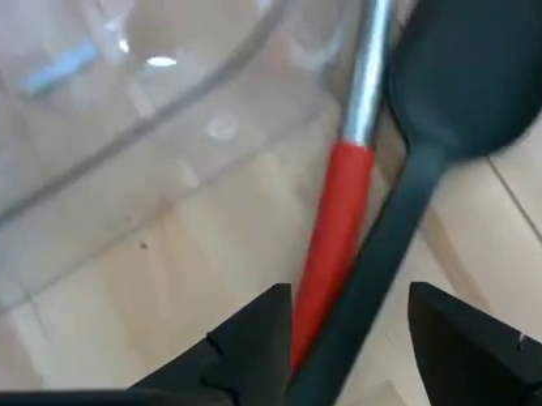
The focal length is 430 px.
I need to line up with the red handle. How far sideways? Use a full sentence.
The lateral shift required before the jaws line up with the red handle is 0.005 metres to the left.
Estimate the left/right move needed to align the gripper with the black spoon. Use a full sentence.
The lateral move that lines the hand up with the black spoon is 0.058 metres to the right.
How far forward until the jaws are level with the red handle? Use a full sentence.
Moving straight along its axis, the tool tip reaches the level of the red handle after 0.069 metres.
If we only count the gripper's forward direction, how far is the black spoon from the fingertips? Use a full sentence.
In the pointing direction, the distance still to close between the jaws and the black spoon is 0.103 metres.
